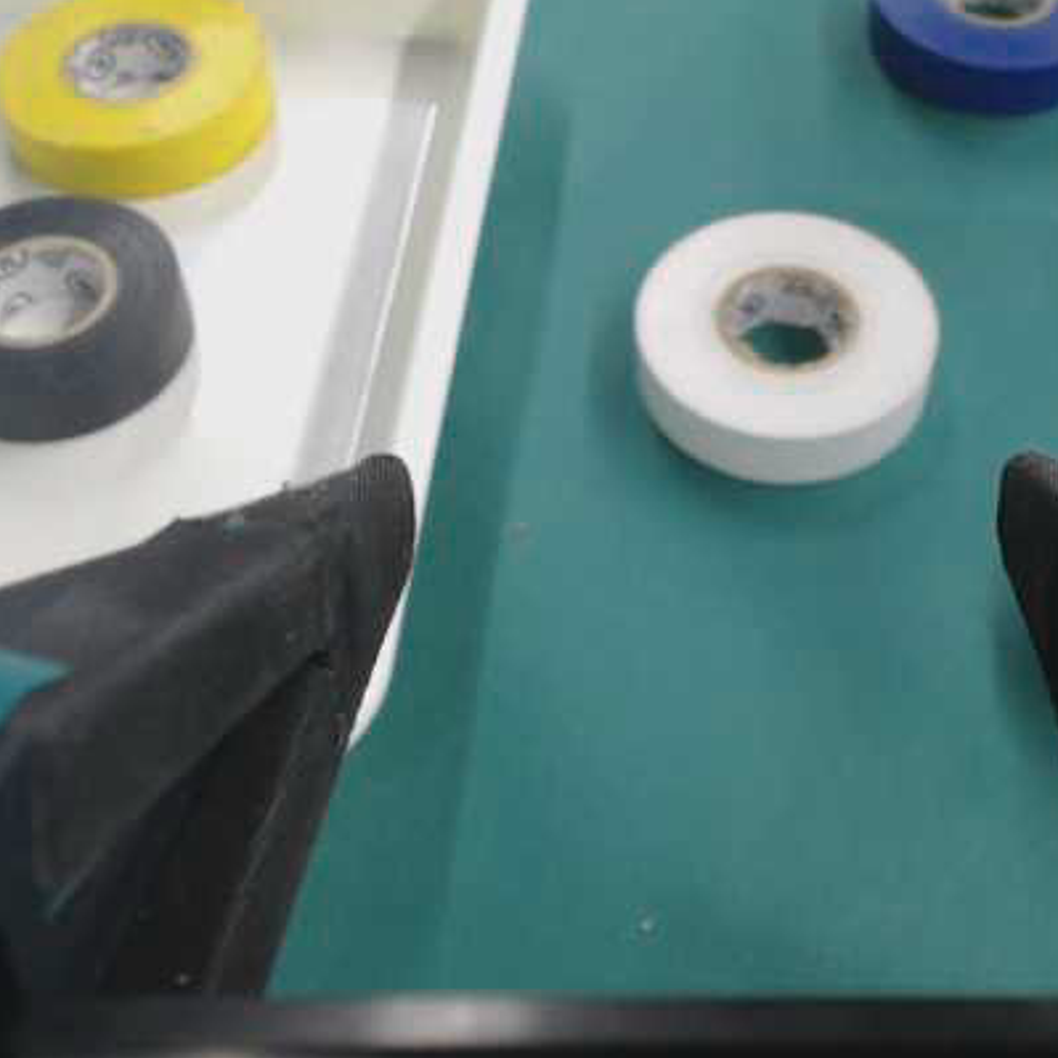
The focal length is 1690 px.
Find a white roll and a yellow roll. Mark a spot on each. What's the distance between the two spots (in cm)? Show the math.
White roll: at (783, 330), depth ≈ 44.4 cm
Yellow roll: at (131, 91), depth ≈ 46.9 cm
Gap in the image plane ≈ 19.2 cm
Depth gap = 46.9 - 44.4 = 2.5 cm
Straight-line distance = sqrt(gap in the image plane^2 + depth gap^2) = sqrt(19.2^2 + 2.5^2) = 19.4 cm
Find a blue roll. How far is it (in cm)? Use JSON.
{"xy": [990, 6], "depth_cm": 51.9}
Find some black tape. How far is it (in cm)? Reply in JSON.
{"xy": [30, 266], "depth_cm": 42.9}
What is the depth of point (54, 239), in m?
0.43
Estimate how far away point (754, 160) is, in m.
0.49
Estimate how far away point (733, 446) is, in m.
0.41
